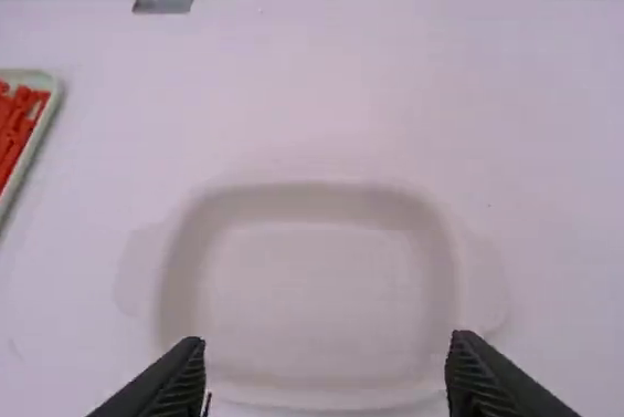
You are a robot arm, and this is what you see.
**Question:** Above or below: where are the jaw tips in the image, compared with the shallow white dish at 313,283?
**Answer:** below

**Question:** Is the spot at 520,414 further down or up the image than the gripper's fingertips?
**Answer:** down

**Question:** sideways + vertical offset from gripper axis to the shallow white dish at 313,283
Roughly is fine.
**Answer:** 0.01 m to the left, 0.11 m down

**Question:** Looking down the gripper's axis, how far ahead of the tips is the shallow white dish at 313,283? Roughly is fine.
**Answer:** 0.18 m

